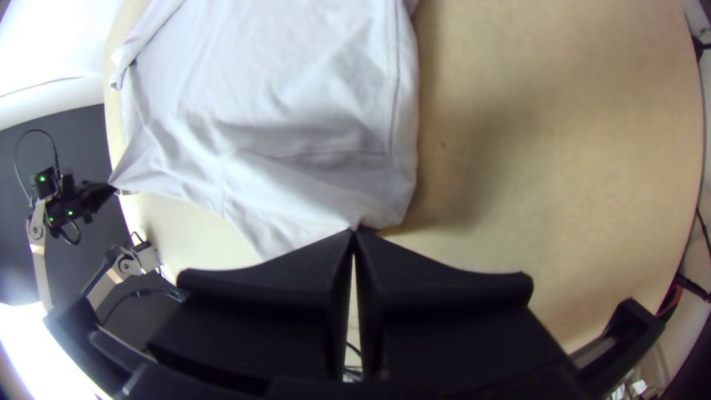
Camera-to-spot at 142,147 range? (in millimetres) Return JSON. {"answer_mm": 316}
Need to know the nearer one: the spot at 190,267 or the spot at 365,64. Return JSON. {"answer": "spot at 365,64"}
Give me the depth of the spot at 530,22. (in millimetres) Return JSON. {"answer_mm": 115}
